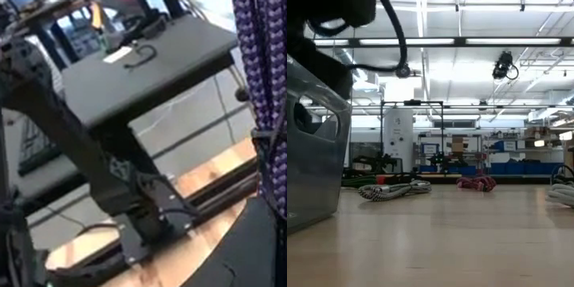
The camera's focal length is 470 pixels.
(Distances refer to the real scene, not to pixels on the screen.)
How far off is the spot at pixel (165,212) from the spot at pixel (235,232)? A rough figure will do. 77 centimeters
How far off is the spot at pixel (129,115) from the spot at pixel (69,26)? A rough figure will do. 319 centimeters
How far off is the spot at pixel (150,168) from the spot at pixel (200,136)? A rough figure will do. 185 centimeters
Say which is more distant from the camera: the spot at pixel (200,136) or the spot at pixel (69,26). the spot at pixel (69,26)
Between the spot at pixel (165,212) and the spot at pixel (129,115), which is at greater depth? the spot at pixel (129,115)
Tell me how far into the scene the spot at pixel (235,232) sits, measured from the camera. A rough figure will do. 8 centimeters
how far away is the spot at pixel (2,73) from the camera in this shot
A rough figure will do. 58 centimeters
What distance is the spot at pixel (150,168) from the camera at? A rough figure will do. 120 centimeters
